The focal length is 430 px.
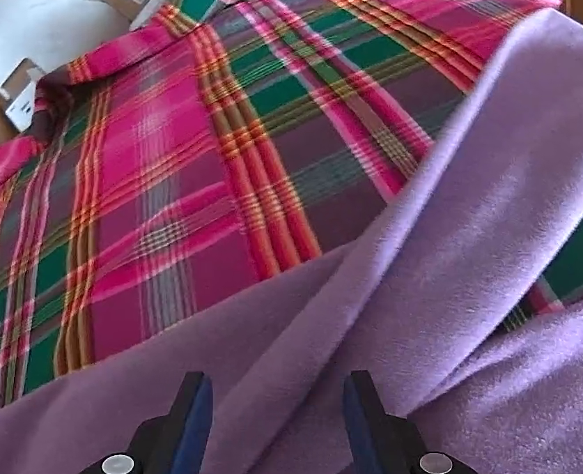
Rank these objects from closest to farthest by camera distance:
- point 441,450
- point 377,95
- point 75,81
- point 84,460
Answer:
point 441,450
point 84,460
point 377,95
point 75,81

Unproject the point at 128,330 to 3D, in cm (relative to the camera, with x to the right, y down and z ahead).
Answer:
(-8.4, 4.7, 20.7)

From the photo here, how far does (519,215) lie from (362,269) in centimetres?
6.4

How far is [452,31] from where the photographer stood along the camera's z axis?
263 mm

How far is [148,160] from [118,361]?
0.574 feet

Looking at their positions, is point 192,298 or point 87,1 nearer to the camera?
point 192,298

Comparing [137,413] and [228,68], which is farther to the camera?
[228,68]

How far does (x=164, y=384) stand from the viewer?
0.502 ft

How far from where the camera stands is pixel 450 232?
15.2 cm

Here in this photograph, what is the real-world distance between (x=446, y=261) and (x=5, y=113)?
5.005ft

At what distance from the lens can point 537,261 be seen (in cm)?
13.3

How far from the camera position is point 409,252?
153 mm

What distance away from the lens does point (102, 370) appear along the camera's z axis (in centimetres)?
16.3

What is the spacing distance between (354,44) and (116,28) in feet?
4.067

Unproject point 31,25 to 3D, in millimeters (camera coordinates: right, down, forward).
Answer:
(-842, -717, 1106)

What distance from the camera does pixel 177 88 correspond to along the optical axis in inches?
14.06

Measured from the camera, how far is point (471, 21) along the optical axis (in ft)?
0.869

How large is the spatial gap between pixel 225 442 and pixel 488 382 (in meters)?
0.087

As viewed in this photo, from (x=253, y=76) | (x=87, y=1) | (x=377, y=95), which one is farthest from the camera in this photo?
(x=87, y=1)

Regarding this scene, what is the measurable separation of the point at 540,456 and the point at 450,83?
7.96 inches

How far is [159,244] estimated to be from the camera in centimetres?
23.7

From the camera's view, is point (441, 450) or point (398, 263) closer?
point (441, 450)

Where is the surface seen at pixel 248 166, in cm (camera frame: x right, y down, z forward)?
(-2.5, -4.1, 24.9)
